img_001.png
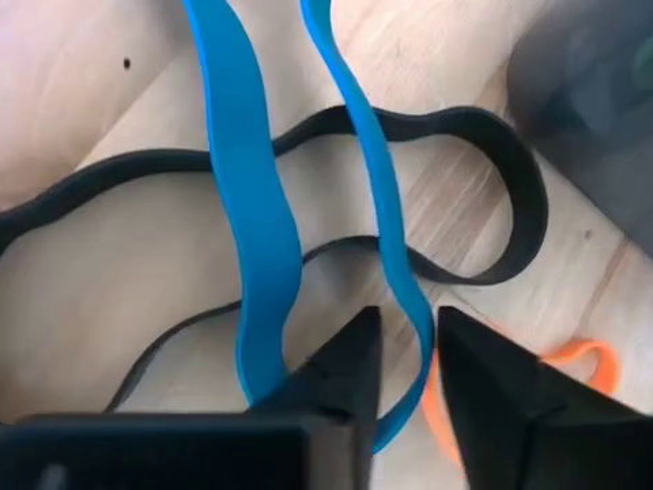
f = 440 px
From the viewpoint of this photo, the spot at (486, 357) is 74 mm away.
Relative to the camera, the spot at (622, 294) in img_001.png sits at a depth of 132 mm.
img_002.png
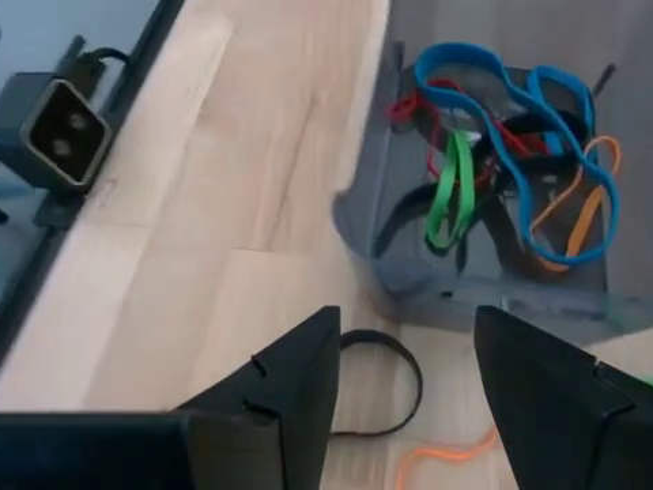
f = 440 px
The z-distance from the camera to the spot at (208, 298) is 219 mm.
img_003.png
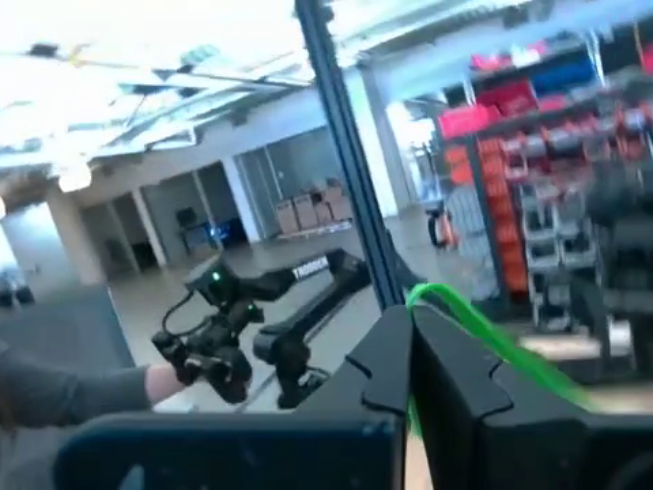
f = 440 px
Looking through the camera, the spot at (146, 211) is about 5006 mm away.
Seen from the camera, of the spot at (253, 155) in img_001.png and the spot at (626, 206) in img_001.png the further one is the spot at (626, 206) in img_001.png.
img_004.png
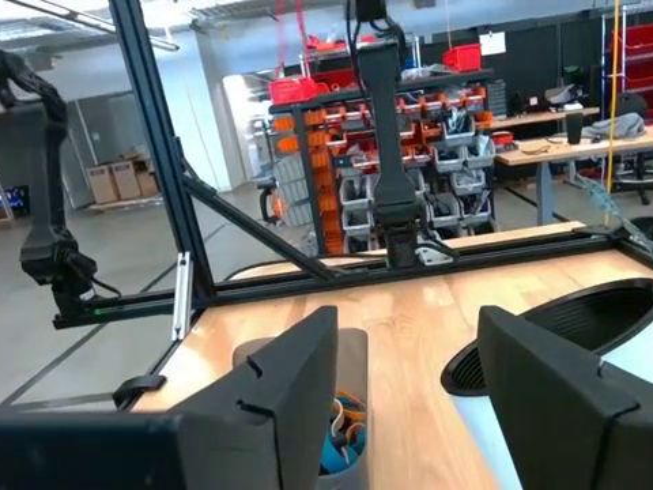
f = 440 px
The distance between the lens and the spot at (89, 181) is 5228 mm.
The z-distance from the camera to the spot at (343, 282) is 766 mm.
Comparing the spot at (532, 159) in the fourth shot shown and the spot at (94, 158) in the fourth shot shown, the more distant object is the spot at (94, 158) in the fourth shot shown.
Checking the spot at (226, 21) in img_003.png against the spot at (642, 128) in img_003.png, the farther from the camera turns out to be the spot at (226, 21) in img_003.png.
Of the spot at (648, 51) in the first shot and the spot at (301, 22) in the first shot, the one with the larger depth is the spot at (301, 22) in the first shot.
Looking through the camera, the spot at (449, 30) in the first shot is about 126 mm away.
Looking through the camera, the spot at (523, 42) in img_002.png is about 254 mm away.
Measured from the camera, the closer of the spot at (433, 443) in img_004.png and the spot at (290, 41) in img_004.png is the spot at (433, 443) in img_004.png.
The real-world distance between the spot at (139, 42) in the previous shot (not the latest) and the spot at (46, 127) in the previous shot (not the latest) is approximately 1418 mm.
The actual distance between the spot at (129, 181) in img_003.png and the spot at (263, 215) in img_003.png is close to 1470 mm.
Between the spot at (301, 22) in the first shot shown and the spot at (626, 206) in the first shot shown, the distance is 105 mm.
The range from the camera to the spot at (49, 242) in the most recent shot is 763 mm.
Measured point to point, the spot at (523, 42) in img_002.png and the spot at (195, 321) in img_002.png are 243 mm apart.
